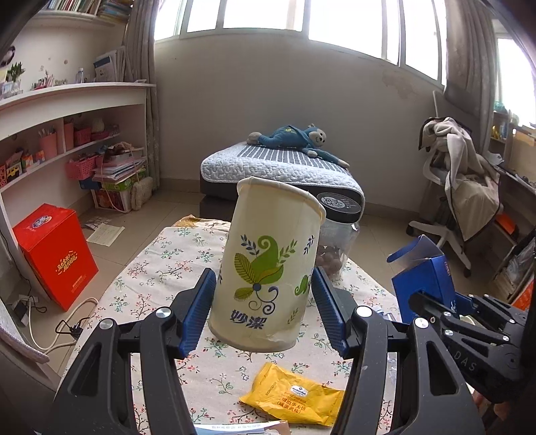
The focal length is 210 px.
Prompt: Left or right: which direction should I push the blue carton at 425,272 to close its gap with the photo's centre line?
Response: left

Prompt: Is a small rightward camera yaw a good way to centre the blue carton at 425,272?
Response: yes

